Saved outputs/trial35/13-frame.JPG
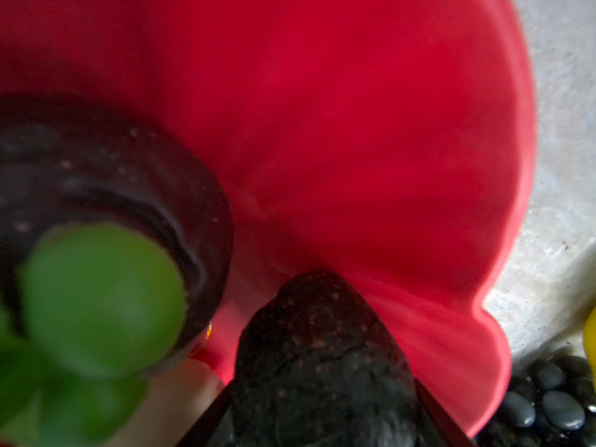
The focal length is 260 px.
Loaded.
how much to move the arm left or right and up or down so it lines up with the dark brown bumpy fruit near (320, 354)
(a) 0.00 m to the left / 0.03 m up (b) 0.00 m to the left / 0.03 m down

(a) 0.00 m to the left / 0.03 m up

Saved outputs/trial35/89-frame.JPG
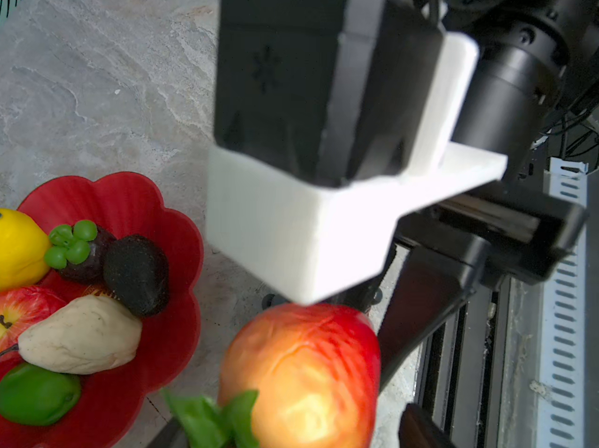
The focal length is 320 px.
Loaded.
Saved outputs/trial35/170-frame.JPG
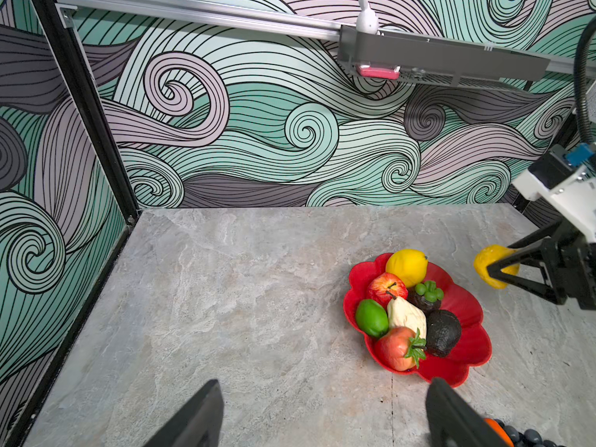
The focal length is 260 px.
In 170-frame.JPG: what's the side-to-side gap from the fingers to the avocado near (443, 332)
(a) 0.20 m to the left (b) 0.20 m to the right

(b) 0.20 m to the right

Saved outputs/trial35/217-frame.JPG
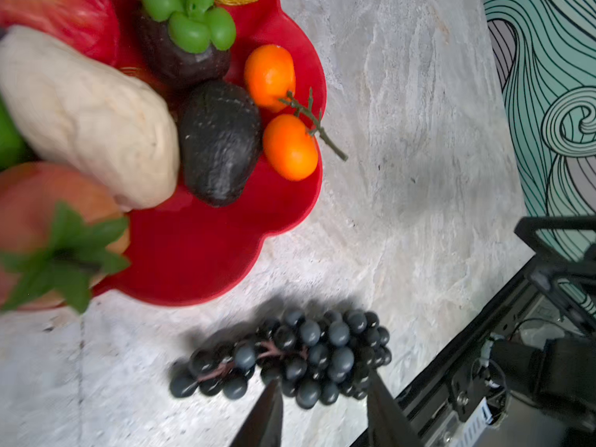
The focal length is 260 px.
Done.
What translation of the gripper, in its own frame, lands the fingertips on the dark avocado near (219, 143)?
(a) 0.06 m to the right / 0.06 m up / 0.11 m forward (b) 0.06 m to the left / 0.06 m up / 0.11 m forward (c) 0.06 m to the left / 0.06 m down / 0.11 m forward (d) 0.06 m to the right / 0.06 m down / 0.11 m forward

(b) 0.06 m to the left / 0.06 m up / 0.11 m forward

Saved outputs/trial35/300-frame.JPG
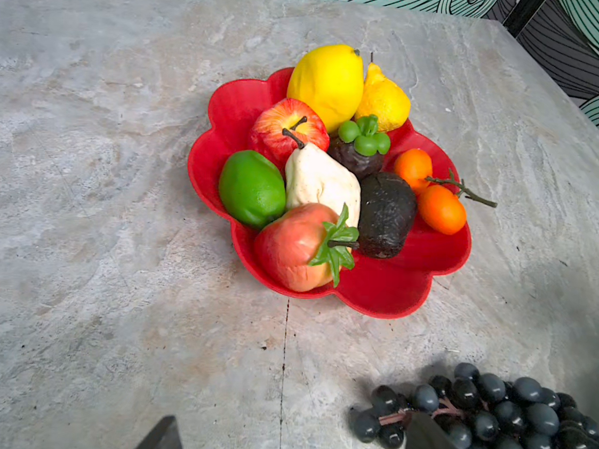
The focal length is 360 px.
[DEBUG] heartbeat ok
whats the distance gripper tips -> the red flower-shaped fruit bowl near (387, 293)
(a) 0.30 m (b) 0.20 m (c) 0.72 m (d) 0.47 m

(b) 0.20 m

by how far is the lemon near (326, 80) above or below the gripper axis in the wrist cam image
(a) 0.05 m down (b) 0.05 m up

(b) 0.05 m up

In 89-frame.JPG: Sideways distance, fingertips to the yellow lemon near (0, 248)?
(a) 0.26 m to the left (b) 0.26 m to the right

(a) 0.26 m to the left

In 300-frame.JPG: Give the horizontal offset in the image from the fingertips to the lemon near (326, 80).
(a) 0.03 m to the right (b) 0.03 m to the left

(a) 0.03 m to the right

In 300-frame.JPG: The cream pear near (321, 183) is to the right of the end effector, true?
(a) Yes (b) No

(a) Yes

